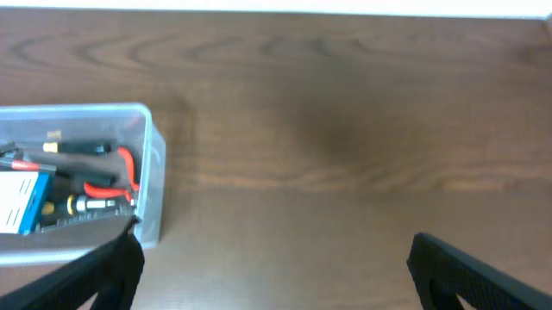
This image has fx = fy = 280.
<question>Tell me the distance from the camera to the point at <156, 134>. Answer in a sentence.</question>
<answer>The point at <156, 134> lies at roughly 37.4 cm from the camera.</answer>
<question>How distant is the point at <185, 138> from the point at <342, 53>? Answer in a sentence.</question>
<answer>Taking depth into account, the point at <342, 53> and the point at <185, 138> are 31.7 cm apart.</answer>
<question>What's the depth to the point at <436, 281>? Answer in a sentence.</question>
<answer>The point at <436, 281> appears at a camera distance of 7.9 cm.</answer>
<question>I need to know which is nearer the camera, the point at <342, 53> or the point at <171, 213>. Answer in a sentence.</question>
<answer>From the camera's viewpoint, the closer of the point at <342, 53> and the point at <171, 213> is the point at <171, 213>.</answer>
